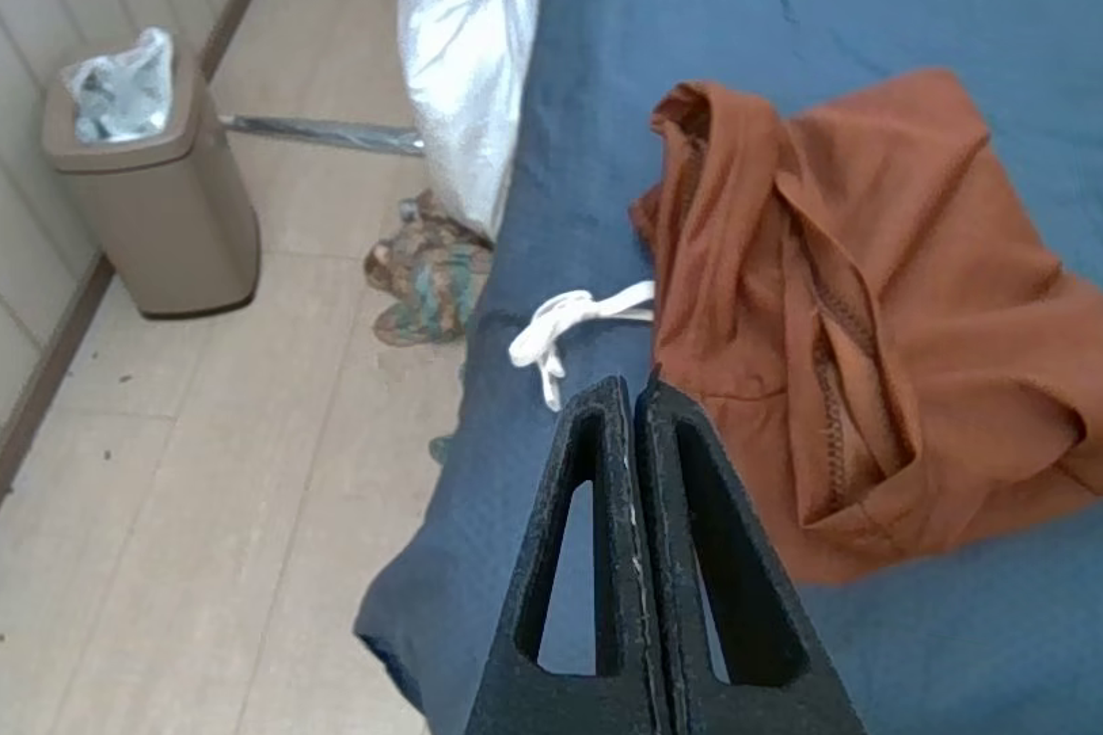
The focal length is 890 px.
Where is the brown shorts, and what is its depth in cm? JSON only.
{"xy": [904, 331], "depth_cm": 40.4}
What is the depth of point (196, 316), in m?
1.268
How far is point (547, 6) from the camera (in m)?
0.736
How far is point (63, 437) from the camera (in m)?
1.171
